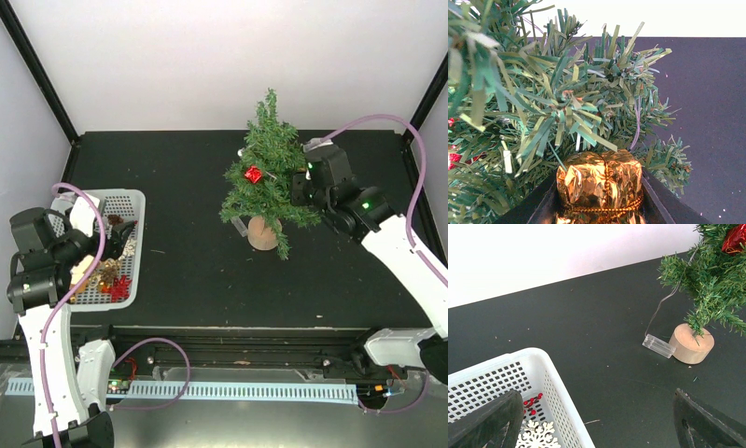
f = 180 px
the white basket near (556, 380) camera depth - 0.298m.
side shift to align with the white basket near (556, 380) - Left by 0.071m.
